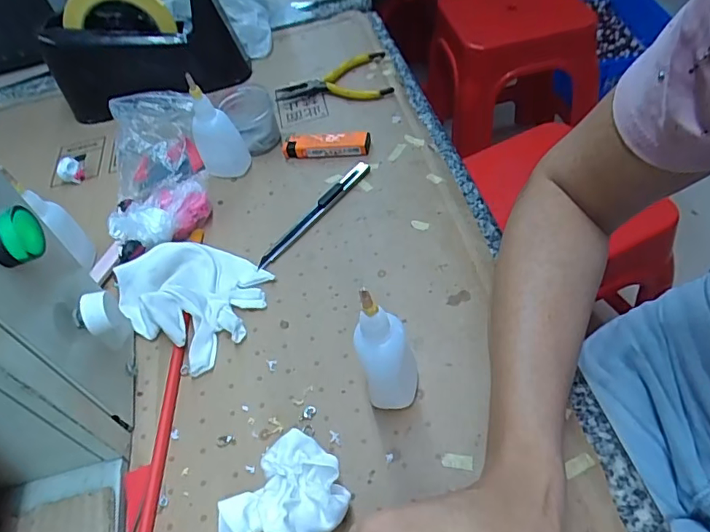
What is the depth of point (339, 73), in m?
0.55
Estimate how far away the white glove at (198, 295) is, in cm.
39.5
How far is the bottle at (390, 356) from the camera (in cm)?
29.7
